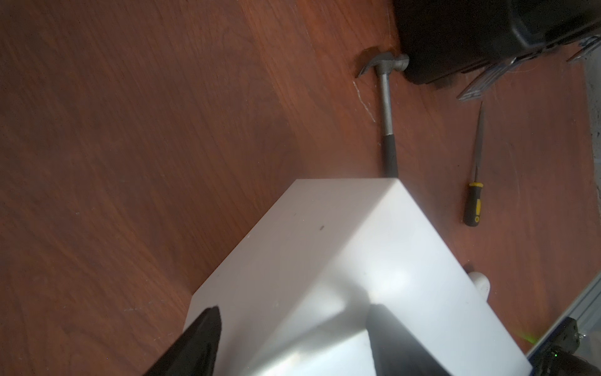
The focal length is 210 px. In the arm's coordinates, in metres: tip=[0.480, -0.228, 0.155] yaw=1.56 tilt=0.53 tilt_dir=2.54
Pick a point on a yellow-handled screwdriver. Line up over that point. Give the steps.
Yellow-handled screwdriver: pixel (474, 188)
Where the gripper would land: (296, 309)
Offset right in the image ≈ 0.324 m
Offset up in the image ≈ 0.043 m
Image right, in the arm's axes = (cos(yaw), sin(yaw)) = (cos(1.56), sin(1.56)) = (0.011, 1.000)
Image up, in the arm's axes = (-sin(yaw), cos(yaw)) = (-1.000, 0.011)
Move = offset right × image right + offset up × image up = 0.324 × (0.011, 1.000) + 0.043 × (-1.000, 0.011) = (-0.039, 0.324) m
New position = tip + move = (0.480, -0.228) + (-0.039, 0.324) = (0.441, 0.096) m
Length of the move = √((-0.039)² + 0.324²) = 0.326 m
Lined up before the move (within 0.02 m)? 0.326 ≥ 0.02, so no
